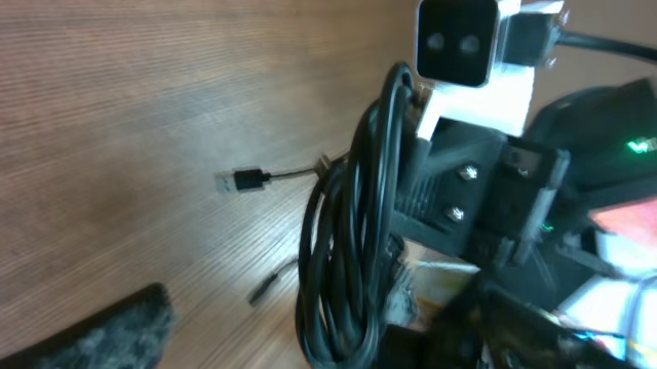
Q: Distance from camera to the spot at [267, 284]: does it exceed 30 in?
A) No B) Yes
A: A
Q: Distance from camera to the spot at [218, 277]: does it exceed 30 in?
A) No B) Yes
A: A
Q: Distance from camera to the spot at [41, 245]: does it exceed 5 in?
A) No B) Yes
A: B
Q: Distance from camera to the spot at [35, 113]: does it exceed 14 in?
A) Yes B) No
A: B
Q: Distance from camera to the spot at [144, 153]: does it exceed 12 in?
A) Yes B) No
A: B
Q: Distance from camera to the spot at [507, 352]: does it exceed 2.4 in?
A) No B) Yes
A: B
